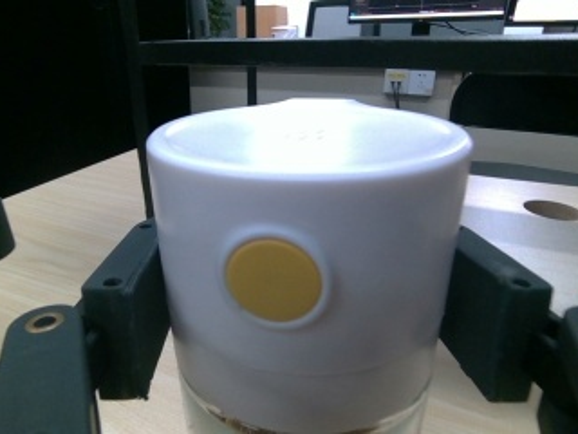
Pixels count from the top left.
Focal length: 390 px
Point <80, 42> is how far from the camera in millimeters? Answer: 1344
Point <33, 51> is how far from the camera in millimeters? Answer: 1180
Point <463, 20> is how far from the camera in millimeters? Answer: 1578
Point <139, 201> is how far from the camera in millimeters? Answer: 426
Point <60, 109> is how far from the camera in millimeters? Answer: 1300
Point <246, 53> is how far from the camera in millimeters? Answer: 307
